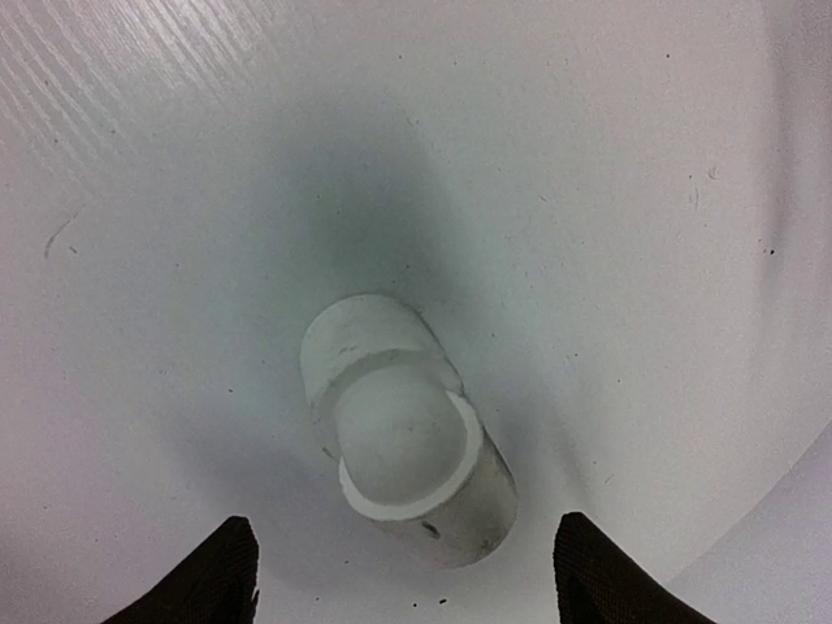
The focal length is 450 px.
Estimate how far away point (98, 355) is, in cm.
10.3
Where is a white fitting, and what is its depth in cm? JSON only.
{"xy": [423, 471], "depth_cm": 8.0}
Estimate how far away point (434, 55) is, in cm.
9.6
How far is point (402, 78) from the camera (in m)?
0.097
